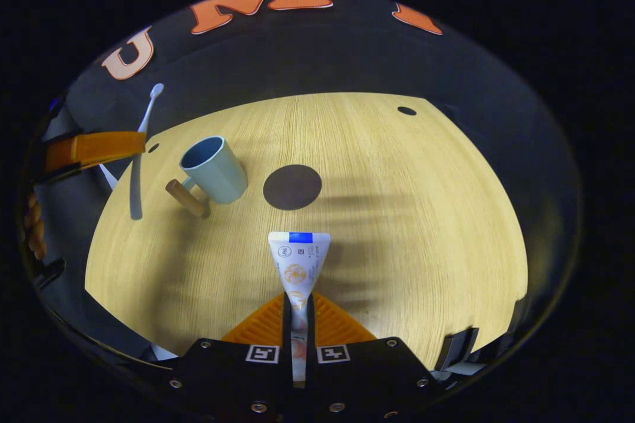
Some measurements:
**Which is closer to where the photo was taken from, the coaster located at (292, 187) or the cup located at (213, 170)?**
The closer one is the cup.

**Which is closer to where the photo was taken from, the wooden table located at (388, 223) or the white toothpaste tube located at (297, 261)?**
The closer one is the white toothpaste tube.

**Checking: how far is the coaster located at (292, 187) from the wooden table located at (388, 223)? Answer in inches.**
It comes to 5.7 in.

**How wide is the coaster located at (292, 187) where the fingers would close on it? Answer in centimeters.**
Close to 8.8 cm.

